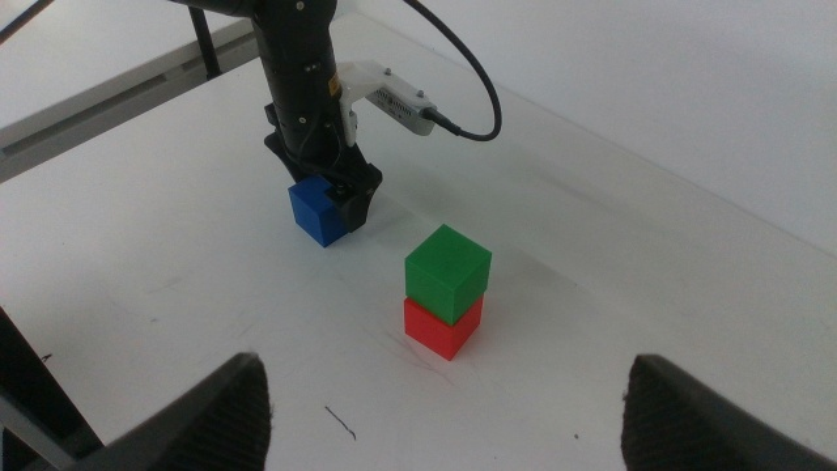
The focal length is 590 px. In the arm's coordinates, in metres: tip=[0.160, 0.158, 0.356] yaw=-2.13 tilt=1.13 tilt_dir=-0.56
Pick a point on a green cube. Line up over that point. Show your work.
Green cube: at (449, 262)
Where the gripper would land: below the picture
Gap right in the picture ≈ 0.018 m
Gap up in the picture ≈ 0.247 m
Picture right, in the arm's axes = (cos(yaw), sin(yaw)) = (cos(-2.13), sin(-2.13)) = (-0.531, -0.848)
Picture up, in the arm's axes = (-sin(yaw), cos(yaw)) = (0.848, -0.531)
Move = gap right × picture right + gap up × picture up = 0.018 × (-0.531, -0.848) + 0.247 × (0.848, -0.531) = (0.200, -0.146) m
Target = tip + move = (0.160, 0.158) + (0.200, -0.146) = (0.360, 0.012) m
Length of the move = √(0.200² + (-0.146)²) = 0.248 m
Lined up already (within 0.02 m)? 0.248 ≥ 0.02, so no
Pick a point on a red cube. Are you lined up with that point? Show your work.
Red cube: at (442, 338)
Where the gripper would land: below the picture
Gap right in the picture ≈ 0.015 m
Gap up in the picture ≈ 0.225 m
Picture right, in the arm's axes = (cos(yaw), sin(yaw)) = (cos(-2.13), sin(-2.13)) = (-0.531, -0.848)
Picture up, in the arm's axes = (-sin(yaw), cos(yaw)) = (0.848, -0.531)
Move = gap right × picture right + gap up × picture up = 0.015 × (-0.531, -0.848) + 0.225 × (0.848, -0.531) = (0.183, -0.132) m
Target = tip + move = (0.160, 0.158) + (0.183, -0.132) = (0.343, 0.026) m
Length of the move = √(0.183² + (-0.132)²) = 0.226 m
Lined up (within 0.02 m)? 0.226 ≥ 0.02, so no
